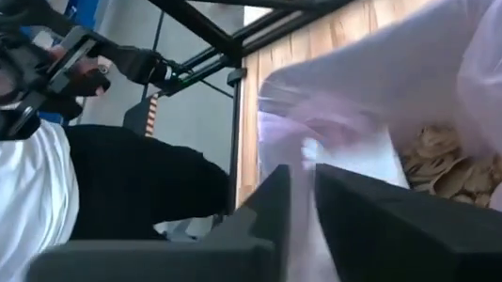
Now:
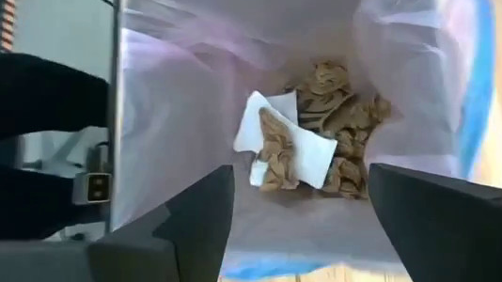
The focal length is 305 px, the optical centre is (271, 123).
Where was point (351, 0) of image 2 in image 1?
[450, 68]
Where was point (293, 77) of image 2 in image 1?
[400, 144]
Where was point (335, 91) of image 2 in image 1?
[445, 154]
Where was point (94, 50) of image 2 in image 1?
[210, 134]
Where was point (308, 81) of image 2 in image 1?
[416, 145]
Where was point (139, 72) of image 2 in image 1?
[270, 144]
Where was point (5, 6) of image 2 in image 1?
[149, 106]
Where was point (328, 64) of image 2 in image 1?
[435, 127]
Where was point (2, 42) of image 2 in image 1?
[145, 133]
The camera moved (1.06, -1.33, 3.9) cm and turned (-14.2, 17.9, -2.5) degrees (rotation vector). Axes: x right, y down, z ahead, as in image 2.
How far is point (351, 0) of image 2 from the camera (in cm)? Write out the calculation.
In image 1: (450, 68)
Lens distortion: small
Corrected for the turn = (450, 68) rotated by (14.2, -17.9, 2.5) degrees = (350, 2)
Parallax in y = 2 - 0 = 2 px, too small to triangulate
Depth by eye ~ 24.0 cm
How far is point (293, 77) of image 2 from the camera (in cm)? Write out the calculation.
In image 1: (400, 144)
Lens distortion: small
Corrected for the turn = (400, 144) rotated by (14.2, -17.9, 2.5) degrees = (299, 72)
Parallax in x = 299 - 293 = 6 px, too small to triangulate
Depth by eye ~ 34.7 cm
